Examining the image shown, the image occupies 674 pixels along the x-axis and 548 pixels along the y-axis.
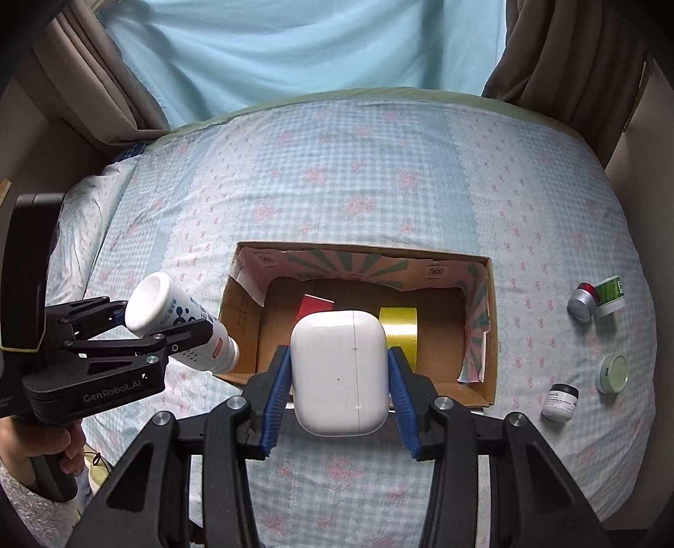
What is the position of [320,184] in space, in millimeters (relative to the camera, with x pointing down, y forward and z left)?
(-190, 445, 31)

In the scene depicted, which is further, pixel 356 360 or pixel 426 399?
pixel 356 360

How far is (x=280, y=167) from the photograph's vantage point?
0.479 m

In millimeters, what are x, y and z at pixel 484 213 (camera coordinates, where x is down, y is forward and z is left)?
(-129, 375, -250)

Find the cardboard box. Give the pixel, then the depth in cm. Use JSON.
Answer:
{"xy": [480, 394], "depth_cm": 23.5}

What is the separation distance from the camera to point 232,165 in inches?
20.17

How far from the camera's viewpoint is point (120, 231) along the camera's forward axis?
1.773 ft

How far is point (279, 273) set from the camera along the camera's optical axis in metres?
0.382

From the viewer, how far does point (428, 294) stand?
0.352 metres

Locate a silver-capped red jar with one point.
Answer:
[583, 302]

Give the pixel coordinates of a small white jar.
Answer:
[560,402]

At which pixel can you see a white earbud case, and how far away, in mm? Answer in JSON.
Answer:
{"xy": [339, 371], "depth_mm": 98}

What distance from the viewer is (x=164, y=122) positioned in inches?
30.28

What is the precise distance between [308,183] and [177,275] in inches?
12.39

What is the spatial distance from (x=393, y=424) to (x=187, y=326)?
0.929 feet

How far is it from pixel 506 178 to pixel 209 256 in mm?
587

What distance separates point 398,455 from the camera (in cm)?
29.0

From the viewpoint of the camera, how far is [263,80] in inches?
26.93

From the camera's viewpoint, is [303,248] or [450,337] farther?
[450,337]

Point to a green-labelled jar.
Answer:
(610, 292)

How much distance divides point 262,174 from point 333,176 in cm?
15.6

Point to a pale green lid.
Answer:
(613, 372)

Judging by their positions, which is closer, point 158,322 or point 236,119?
point 158,322
